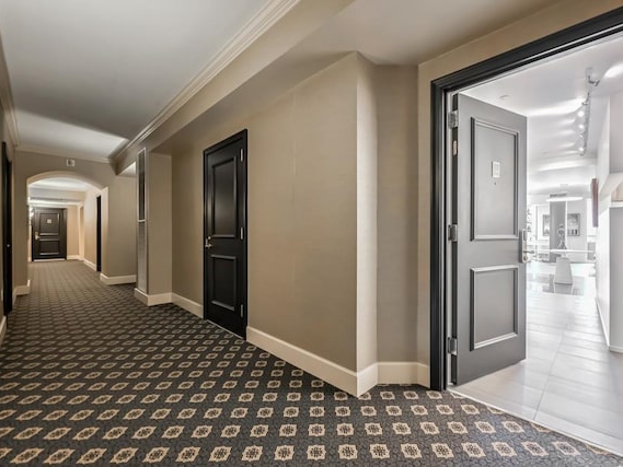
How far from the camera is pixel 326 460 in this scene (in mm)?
1702

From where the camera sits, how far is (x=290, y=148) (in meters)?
3.03

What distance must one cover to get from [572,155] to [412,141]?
18.3 ft

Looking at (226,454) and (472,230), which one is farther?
(472,230)

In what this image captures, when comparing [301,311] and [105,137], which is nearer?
[301,311]

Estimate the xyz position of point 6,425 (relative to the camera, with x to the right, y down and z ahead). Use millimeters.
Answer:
(-1768, 1118, 2039)

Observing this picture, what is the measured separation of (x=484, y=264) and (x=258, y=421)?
2.00 m

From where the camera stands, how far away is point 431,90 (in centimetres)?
247

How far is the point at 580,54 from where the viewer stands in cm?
269

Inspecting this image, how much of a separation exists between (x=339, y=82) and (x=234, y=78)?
1.05m

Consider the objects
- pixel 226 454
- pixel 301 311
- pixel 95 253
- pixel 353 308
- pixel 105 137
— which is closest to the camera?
pixel 226 454

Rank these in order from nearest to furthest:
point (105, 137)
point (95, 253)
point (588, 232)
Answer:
point (105, 137) < point (95, 253) < point (588, 232)

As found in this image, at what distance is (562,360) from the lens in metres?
3.03

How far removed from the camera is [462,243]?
252 cm

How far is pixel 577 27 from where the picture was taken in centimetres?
179

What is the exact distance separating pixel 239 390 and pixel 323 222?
137 centimetres

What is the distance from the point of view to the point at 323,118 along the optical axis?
8.81 feet

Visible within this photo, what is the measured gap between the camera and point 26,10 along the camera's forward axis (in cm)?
258

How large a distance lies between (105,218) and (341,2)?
7.72 metres

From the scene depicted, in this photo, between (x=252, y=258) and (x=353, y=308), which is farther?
(x=252, y=258)

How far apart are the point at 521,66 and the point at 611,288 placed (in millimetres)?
2752

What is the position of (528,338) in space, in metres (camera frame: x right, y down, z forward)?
(2.33, 1.13, 3.62)

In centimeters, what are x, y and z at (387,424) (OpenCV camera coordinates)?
(45, 113, 201)
